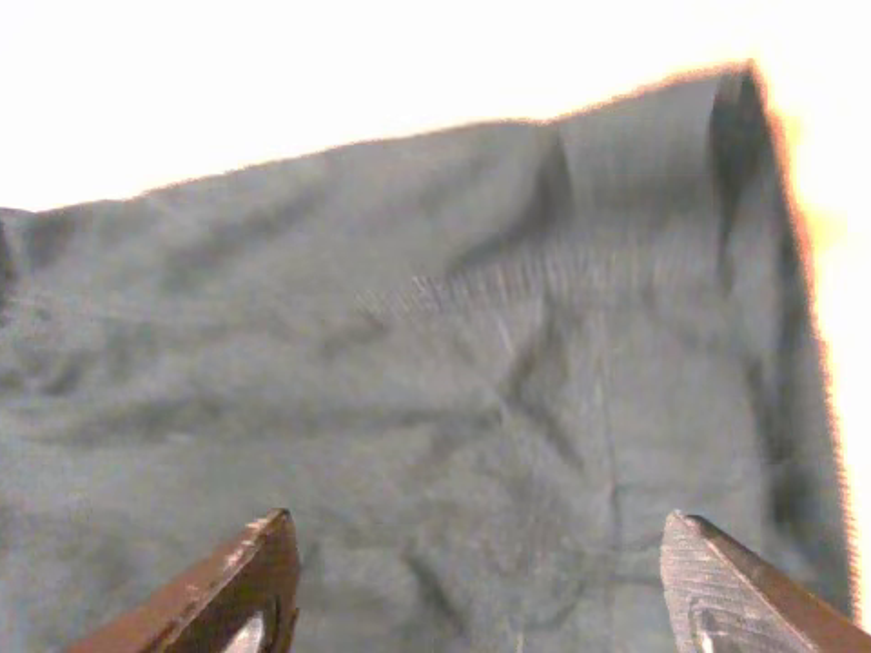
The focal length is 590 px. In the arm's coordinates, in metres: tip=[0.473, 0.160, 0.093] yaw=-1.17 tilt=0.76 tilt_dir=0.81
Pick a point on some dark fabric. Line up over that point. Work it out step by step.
Dark fabric: pixel (445, 338)
Where the gripper would land: (606, 511)
Offset right in the picture ≈ -0.059 m
Offset up in the picture ≈ 0.061 m
Picture right, in the arm's axes = (cos(yaw), sin(yaw)) = (cos(-1.17), sin(-1.17)) = (0.390, -0.921)
Picture up, in the arm's axes = (-sin(yaw), cos(yaw)) = (0.921, 0.390)
Move = offset right × picture right + offset up × picture up = -0.059 × (0.390, -0.921) + 0.061 × (0.921, 0.390) = (0.033, 0.078) m
Goal = tip + move = (0.473, 0.160) + (0.033, 0.078) = (0.506, 0.238) m
Length of the move = √(0.033² + 0.078²) = 0.085 m
Lined up before the move (within 0.02 m)? 0.085 ≥ 0.02, so no
